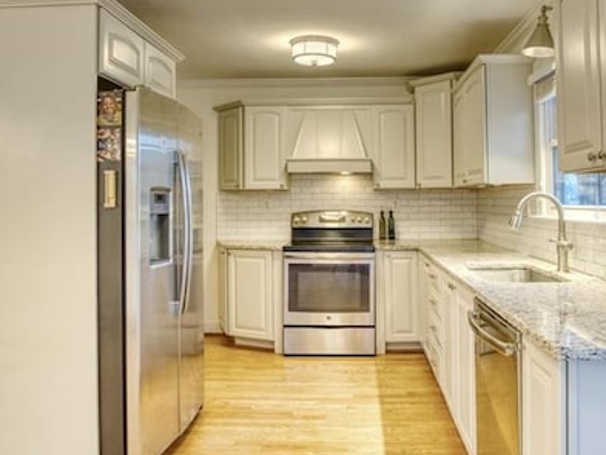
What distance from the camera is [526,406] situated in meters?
1.53

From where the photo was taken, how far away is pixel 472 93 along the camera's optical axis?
3.44m

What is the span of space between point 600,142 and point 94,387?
225 cm

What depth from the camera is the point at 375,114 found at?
14.5ft

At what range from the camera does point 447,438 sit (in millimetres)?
2725

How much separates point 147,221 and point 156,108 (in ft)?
1.74

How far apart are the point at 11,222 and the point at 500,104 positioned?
2791 mm

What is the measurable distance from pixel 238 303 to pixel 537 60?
3.03 meters

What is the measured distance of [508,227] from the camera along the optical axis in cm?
371

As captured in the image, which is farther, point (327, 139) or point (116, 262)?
point (327, 139)

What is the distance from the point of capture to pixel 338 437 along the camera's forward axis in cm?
282

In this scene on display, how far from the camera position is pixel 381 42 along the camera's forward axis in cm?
360

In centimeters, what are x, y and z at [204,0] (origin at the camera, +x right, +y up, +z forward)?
(-56, 130, 291)

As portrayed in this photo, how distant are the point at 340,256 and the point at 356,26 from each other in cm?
180

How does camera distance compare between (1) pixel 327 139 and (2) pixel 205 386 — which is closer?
(2) pixel 205 386

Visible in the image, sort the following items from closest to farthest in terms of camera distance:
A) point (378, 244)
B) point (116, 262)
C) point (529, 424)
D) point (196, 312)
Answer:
point (529, 424) < point (116, 262) < point (196, 312) < point (378, 244)

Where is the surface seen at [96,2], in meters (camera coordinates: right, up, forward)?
(-0.90, 0.99, 2.27)

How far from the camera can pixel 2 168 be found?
2385 mm

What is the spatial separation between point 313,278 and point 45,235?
226 cm

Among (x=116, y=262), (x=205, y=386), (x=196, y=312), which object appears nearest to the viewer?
(x=116, y=262)

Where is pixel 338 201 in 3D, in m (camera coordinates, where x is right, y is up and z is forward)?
(0.34, 0.25, 4.78)

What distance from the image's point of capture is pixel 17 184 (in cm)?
238

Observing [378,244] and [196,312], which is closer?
[196,312]
